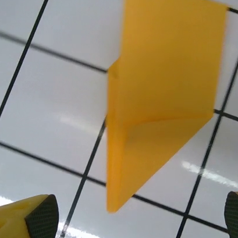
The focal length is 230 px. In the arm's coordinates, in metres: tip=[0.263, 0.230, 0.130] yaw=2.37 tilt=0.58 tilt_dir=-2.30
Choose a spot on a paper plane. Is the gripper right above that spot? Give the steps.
Paper plane: at (160, 95)
Going straight down, the gripper lands at: (144, 174)
Error right in the image: about 0.016 m
Error up in the image: about 0.068 m
Image right, in the arm's axes = (cos(yaw), sin(yaw)) = (cos(2.37), sin(2.37)) = (-0.717, 0.697)
Image up, in the arm's axes = (-sin(yaw), cos(yaw)) = (-0.697, -0.717)
Move = error right * image right + error up * image up = 0.016 * (-0.717, 0.697) + 0.068 * (-0.697, -0.717) = (-0.059, -0.038) m
Target = tip + move = (0.263, 0.230) + (-0.059, -0.038) = (0.204, 0.192) m
Distance to move = sqrt((-0.059)^2 + (-0.038)^2) = 0.070 m
Lined up (within 0.02 m)? 0.070 >= 0.02, so no
